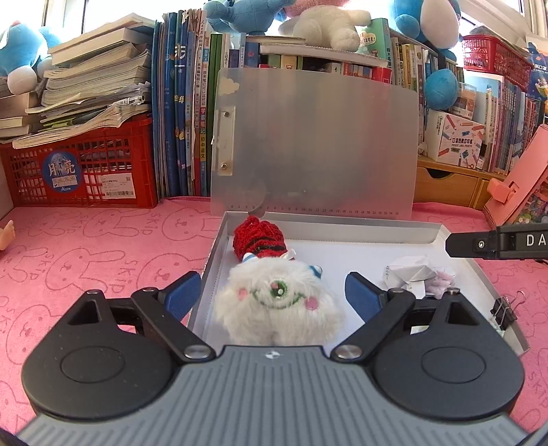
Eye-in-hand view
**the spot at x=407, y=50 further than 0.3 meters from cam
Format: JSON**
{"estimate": true}

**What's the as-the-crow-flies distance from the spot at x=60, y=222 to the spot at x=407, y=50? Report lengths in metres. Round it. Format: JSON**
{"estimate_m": 0.68}

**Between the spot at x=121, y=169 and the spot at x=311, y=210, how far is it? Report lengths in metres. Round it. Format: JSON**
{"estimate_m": 0.31}

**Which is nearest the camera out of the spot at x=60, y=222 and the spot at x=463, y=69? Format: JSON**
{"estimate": "spot at x=60, y=222"}

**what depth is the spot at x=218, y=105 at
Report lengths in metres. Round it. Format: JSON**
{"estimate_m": 0.34}

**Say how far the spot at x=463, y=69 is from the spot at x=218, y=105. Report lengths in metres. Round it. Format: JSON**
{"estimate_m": 0.63}

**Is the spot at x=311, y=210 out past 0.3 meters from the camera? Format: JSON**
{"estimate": true}

